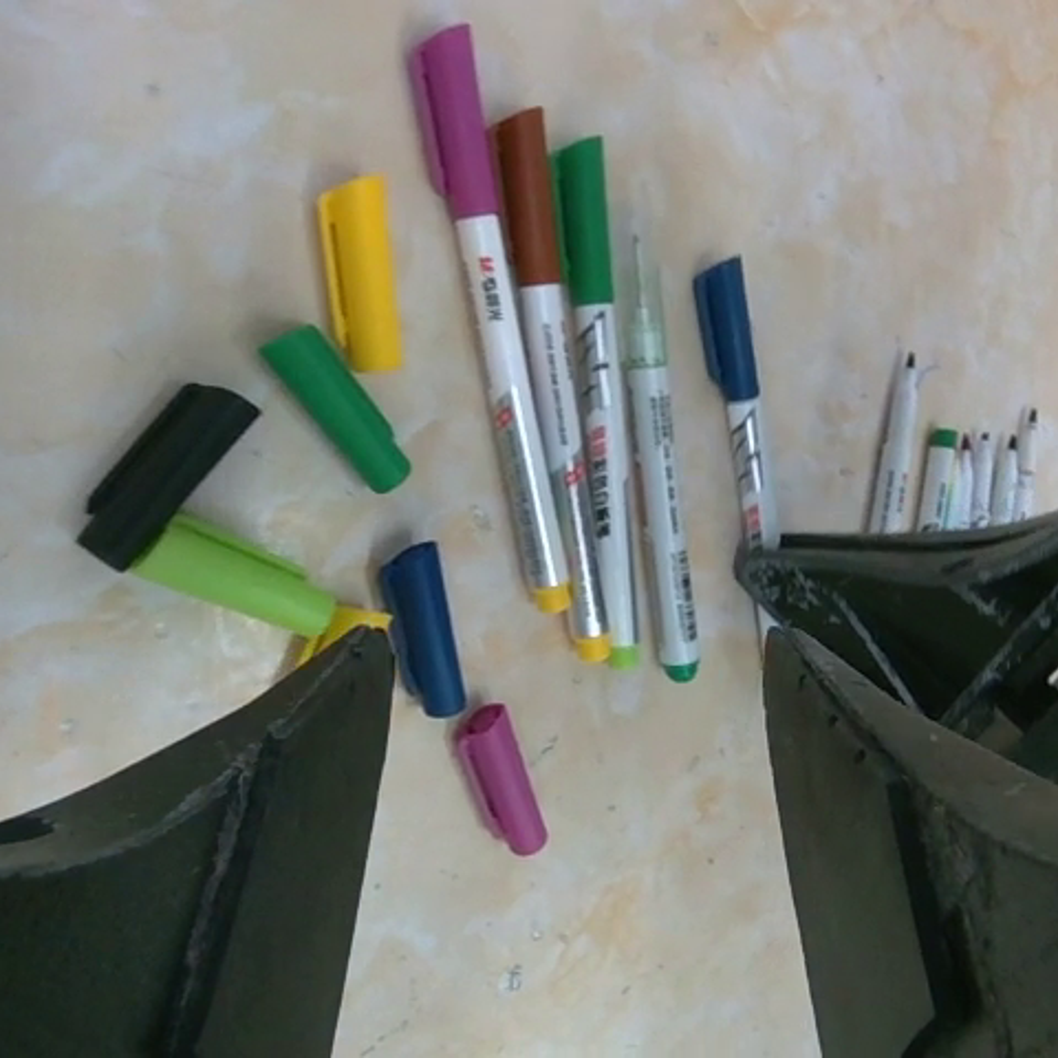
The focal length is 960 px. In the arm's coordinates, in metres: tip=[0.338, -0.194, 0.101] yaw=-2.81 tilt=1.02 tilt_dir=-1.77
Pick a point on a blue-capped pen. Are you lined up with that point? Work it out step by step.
Blue-capped pen: pixel (719, 285)
Where the gripper would land, going straight down: (332, 601)
Gap right in the picture ≈ 0.116 m
Gap up in the picture ≈ 0.084 m
Picture right, in the arm's axes = (cos(yaw), sin(yaw)) = (cos(-2.81), sin(-2.81)) = (-0.946, -0.326)
Picture up, in the arm's axes = (-sin(yaw), cos(yaw)) = (0.326, -0.946)
Move = gap right * picture right + gap up * picture up = 0.116 * (-0.946, -0.326) + 0.084 * (0.326, -0.946) = (-0.082, -0.117) m
Goal = tip + move = (0.338, -0.194) + (-0.082, -0.117) = (0.256, -0.311) m
Distance to move = sqrt((-0.082)^2 + (-0.117)^2) = 0.143 m
Lined up (within 0.02 m)? 0.143 >= 0.02, so no
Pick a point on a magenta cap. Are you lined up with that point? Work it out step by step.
Magenta cap: pixel (486, 732)
Where the gripper would land, going straight down: (332, 601)
Gap right in the picture ≈ 0.037 m
Gap up in the picture ≈ -0.035 m
Picture right, in the arm's axes = (cos(yaw), sin(yaw)) = (cos(-2.81), sin(-2.81)) = (-0.946, -0.326)
Picture up, in the arm's axes = (-sin(yaw), cos(yaw)) = (0.326, -0.946)
Move = gap right * picture right + gap up * picture up = 0.037 * (-0.946, -0.326) + (-0.035) * (0.326, -0.946) = (-0.046, 0.021) m
Goal = tip + move = (0.338, -0.194) + (-0.046, 0.021) = (0.292, -0.173) m
Distance to move = sqrt((-0.046)^2 + 0.021^2) = 0.051 m
Lined up (within 0.02 m)? 0.051 >= 0.02, so no
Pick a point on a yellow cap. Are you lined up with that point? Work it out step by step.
Yellow cap: pixel (355, 236)
Where the gripper would land, going straight down: (332, 601)
Gap right in the picture ≈ 0.000 m
Gap up in the picture ≈ 0.079 m
Picture right, in the arm's axes = (cos(yaw), sin(yaw)) = (cos(-2.81), sin(-2.81)) = (-0.946, -0.326)
Picture up, in the arm's axes = (-sin(yaw), cos(yaw)) = (0.326, -0.946)
Move = gap right * picture right + gap up * picture up = 0.000 * (-0.946, -0.326) + 0.079 * (0.326, -0.946) = (0.026, -0.075) m
Goal = tip + move = (0.338, -0.194) + (0.026, -0.075) = (0.364, -0.269) m
Distance to move = sqrt(0.026^2 + (-0.075)^2) = 0.079 m
Lined up (within 0.02 m)? 0.079 >= 0.02, so no
